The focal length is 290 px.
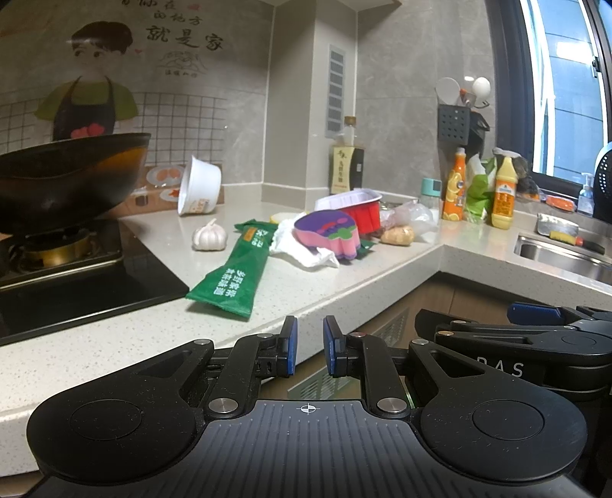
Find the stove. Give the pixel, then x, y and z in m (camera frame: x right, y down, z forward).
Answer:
(88, 284), at (-0.236, 0.034, 0.242)

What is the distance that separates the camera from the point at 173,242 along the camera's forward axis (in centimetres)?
42.6

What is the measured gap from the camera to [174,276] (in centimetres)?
28.6

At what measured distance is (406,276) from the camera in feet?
1.27

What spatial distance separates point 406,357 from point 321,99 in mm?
777

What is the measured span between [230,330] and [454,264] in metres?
0.43

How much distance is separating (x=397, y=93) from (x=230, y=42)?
1.691 ft

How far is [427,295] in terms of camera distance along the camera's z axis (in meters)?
0.54

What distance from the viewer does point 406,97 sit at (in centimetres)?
69.6

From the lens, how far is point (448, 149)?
2.395ft

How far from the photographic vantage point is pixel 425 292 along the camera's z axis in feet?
1.73

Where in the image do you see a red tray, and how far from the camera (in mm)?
(362,211), 448 mm

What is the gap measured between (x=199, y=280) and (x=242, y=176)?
1.964 feet

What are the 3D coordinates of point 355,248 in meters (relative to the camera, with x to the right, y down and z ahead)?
(0.061, -0.006, 0.360)

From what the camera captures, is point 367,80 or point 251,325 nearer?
point 251,325

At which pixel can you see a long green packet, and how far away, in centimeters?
(233, 274), 26.1 centimeters

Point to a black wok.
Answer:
(65, 172)

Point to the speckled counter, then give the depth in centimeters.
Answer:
(344, 276), 33.3 centimeters

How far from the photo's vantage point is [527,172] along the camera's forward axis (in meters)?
0.71

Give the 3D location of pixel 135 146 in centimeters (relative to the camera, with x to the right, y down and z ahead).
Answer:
(-20.9, -12.9, 28.6)

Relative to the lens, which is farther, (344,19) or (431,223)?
(344,19)

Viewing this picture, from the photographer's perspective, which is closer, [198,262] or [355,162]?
[198,262]

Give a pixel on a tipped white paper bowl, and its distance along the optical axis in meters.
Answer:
(199,186), 0.583 meters
